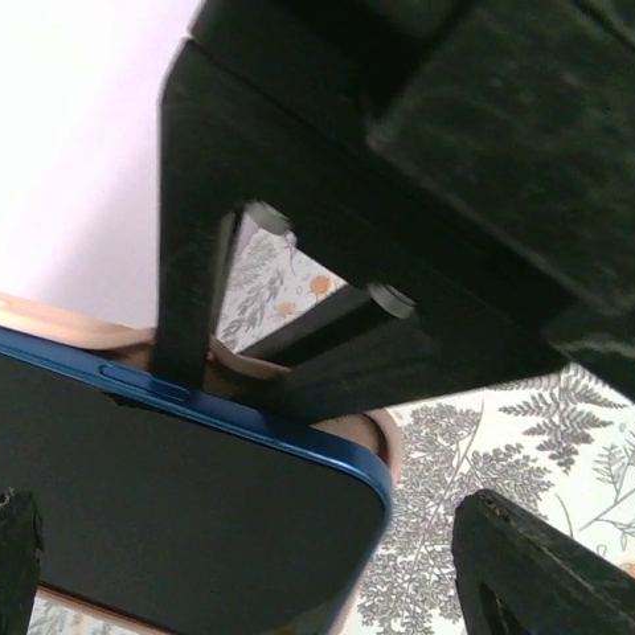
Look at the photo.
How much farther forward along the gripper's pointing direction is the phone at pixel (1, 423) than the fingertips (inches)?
about 0.9 in
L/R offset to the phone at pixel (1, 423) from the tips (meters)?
0.049 m left
